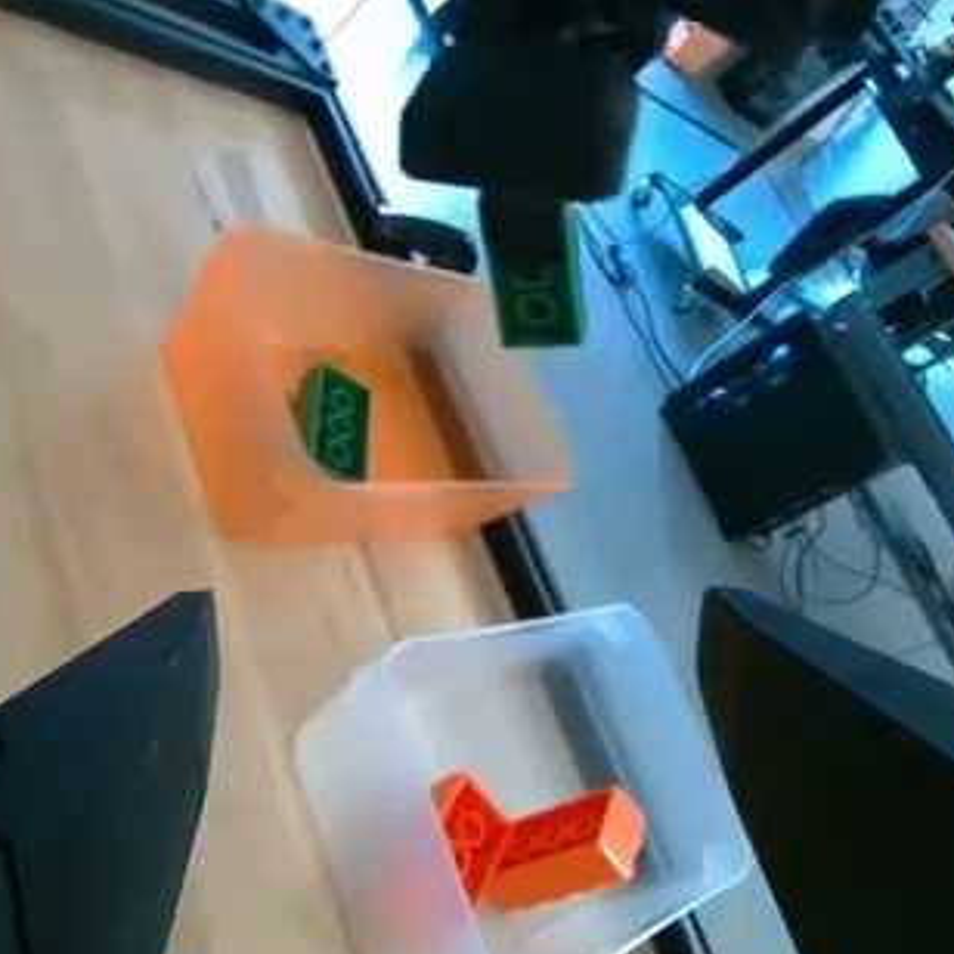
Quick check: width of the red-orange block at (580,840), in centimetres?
3.3 cm
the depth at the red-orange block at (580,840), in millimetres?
Roughly 394 mm from the viewpoint.
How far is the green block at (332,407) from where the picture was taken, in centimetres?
Around 47.8 cm.
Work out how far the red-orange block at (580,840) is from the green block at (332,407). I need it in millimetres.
It's about 219 mm.
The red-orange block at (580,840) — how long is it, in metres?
Maybe 0.061 m.
